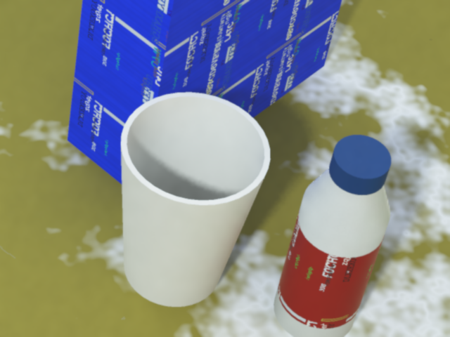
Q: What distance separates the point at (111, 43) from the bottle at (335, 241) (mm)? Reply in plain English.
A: ~171 mm
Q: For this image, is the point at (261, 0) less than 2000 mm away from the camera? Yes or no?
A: yes
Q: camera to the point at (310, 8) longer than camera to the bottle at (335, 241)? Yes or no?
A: yes
